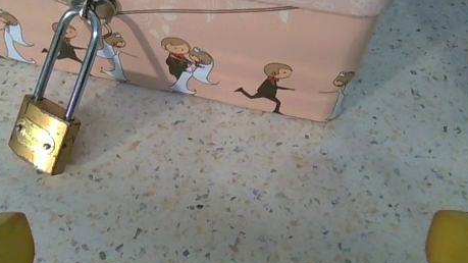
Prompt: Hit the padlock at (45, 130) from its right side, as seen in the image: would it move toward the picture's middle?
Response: no

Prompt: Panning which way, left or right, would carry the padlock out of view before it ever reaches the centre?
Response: right

